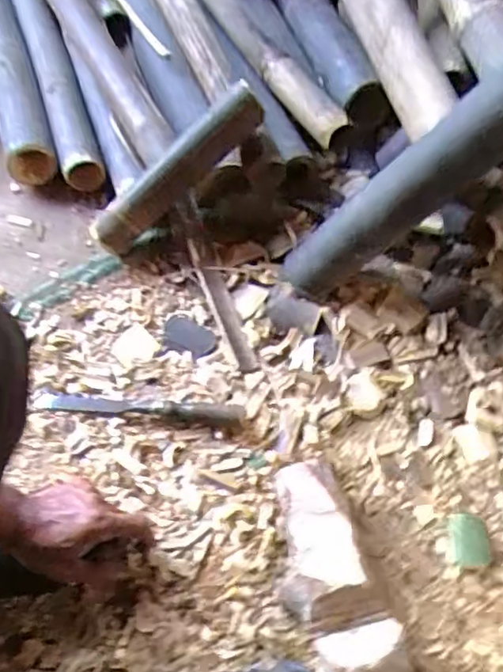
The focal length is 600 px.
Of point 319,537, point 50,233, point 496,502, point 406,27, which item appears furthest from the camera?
point 50,233

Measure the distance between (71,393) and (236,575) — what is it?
287mm

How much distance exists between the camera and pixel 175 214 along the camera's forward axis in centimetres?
80.5

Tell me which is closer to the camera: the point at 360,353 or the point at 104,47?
the point at 360,353

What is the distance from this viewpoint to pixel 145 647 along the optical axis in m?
0.561

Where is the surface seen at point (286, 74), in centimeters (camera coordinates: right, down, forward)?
(4.6, -34.6, 84.7)

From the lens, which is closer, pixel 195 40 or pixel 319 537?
pixel 319 537

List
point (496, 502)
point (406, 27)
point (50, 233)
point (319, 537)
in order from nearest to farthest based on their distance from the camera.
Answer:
point (319, 537) → point (496, 502) → point (406, 27) → point (50, 233)

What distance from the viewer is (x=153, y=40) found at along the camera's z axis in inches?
36.61

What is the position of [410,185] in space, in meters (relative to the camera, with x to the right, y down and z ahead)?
(0.169, -0.158, 0.666)

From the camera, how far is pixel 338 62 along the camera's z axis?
36.19 inches

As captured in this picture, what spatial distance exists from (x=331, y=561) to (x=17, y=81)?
2.661 feet

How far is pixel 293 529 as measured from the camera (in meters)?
0.590

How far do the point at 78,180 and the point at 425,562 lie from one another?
2.197 feet

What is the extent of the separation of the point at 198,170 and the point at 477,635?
623mm

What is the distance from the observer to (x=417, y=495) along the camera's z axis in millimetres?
658

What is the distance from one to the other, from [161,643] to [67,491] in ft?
0.585

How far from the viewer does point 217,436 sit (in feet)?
2.224

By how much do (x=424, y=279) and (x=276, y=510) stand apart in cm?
35.9

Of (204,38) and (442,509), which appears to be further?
(204,38)

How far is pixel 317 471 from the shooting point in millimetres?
603

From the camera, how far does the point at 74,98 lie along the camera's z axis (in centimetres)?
89.6

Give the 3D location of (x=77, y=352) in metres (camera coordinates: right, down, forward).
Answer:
(-0.215, 0.022, 0.734)
